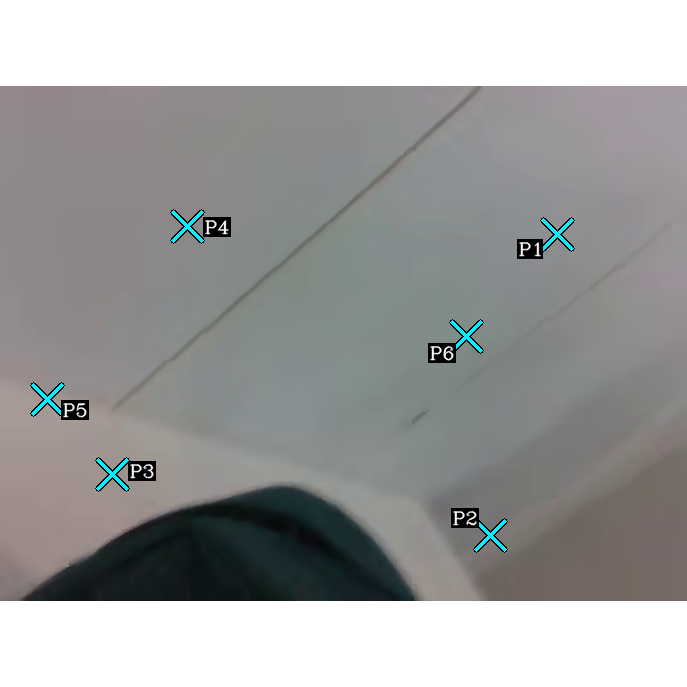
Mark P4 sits 17 inches from the camera.
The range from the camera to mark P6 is 27 inches.
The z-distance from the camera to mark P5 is 20 inches.
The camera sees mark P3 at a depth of 20 inches.
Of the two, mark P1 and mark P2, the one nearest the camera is mark P1.
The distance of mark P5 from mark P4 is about 7 inches.
